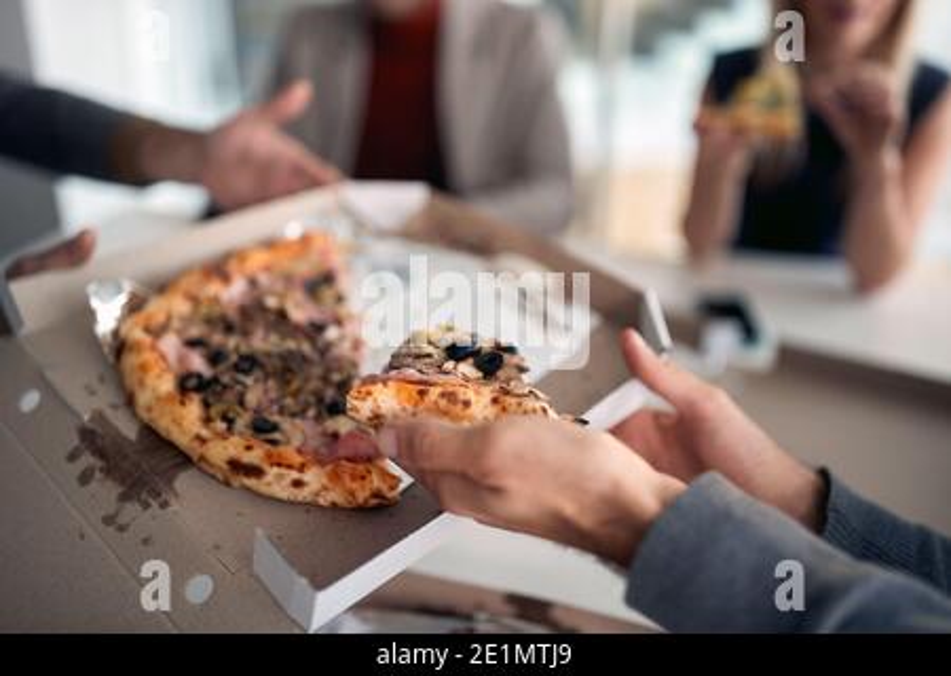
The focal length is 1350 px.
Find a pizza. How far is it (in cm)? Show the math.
Location: (258, 374)
Edge pixels: (182, 275), (362, 505)
Size in the image = sqrt((362 - 182)^2 + (505 - 275)^2) = 292 px
Actual size: about 25.0 cm
Depth = focal length * actual size / size in the image = 1350 * 25.0 / 292 = 115.6 cm
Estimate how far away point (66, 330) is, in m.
1.187
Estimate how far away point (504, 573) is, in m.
1.206
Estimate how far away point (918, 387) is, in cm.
149.9
